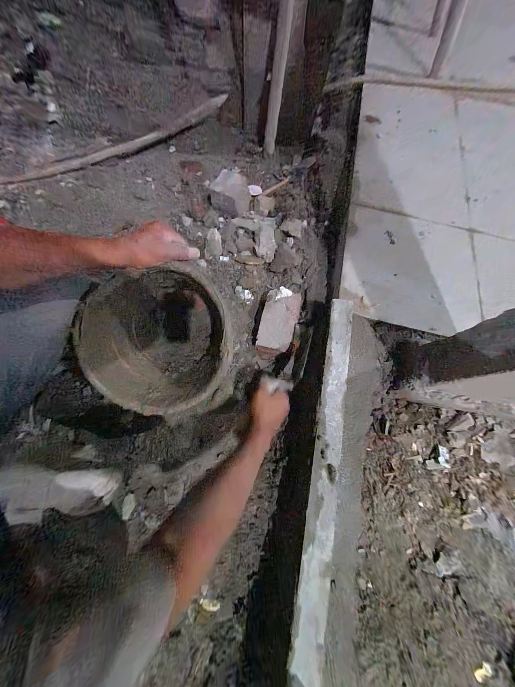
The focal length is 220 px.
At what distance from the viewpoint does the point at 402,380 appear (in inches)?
20.37

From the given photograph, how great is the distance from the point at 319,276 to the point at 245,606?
822 millimetres

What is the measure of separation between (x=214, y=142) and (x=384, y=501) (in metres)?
1.445

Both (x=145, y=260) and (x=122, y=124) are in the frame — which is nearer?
(x=145, y=260)

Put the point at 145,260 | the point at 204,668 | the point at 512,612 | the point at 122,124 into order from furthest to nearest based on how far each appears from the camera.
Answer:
1. the point at 122,124
2. the point at 512,612
3. the point at 204,668
4. the point at 145,260

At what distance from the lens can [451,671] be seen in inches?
16.59

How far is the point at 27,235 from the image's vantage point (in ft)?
0.925

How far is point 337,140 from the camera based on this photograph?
89.3 cm

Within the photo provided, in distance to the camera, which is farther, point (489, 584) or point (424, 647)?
point (489, 584)

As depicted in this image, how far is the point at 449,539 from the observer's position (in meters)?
0.506

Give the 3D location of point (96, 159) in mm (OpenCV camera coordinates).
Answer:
(-608, -698, 838)

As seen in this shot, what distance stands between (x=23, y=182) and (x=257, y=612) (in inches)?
56.53

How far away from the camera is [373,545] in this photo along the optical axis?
477 millimetres

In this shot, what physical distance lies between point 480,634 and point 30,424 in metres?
1.084

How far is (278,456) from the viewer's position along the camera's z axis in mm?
524

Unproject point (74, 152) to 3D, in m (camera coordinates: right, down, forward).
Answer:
(-0.762, -0.791, 0.920)

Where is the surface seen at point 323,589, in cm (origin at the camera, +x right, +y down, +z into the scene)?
(10.6, 39.8, 35.9)

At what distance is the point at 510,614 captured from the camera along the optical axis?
18.82 inches

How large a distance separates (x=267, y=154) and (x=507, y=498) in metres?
1.375

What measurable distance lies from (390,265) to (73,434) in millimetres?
967

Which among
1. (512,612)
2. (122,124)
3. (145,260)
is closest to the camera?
(145,260)

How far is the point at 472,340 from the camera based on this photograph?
40.2 cm

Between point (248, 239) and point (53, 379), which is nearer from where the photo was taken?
point (53, 379)
